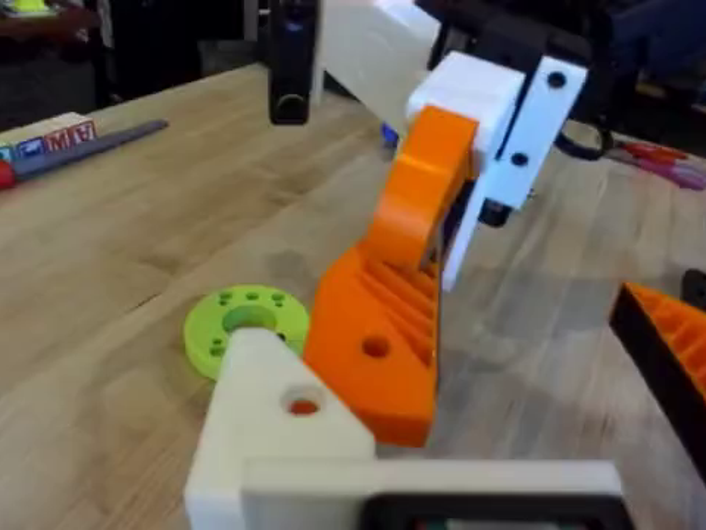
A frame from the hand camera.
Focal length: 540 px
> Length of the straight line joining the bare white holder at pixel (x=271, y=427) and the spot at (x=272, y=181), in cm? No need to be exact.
51 centimeters
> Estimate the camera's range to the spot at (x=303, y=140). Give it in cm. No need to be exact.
69 centimeters
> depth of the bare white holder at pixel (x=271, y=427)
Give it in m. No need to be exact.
0.11 meters
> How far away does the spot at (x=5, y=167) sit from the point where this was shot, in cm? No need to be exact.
51 centimeters
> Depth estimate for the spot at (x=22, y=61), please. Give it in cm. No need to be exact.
306 centimeters
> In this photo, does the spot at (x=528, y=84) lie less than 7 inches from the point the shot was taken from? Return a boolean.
False
